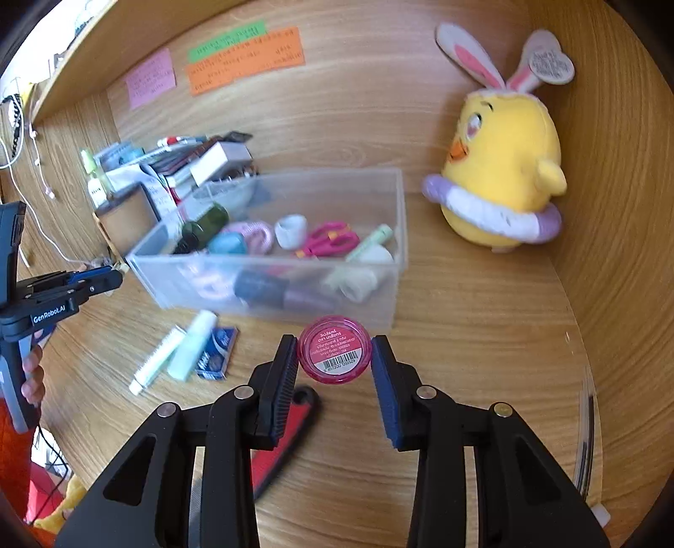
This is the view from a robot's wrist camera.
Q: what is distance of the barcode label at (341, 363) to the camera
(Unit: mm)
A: I'd estimate 115mm.
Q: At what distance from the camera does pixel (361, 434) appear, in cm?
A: I'd say 14.6cm.
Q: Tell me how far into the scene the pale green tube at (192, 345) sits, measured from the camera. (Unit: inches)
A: I'd estimate 7.9in.
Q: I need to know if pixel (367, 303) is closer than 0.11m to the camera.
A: no
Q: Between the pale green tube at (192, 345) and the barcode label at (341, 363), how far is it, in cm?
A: About 15.4cm apart.
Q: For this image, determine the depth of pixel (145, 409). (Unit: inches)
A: That's 6.5in.
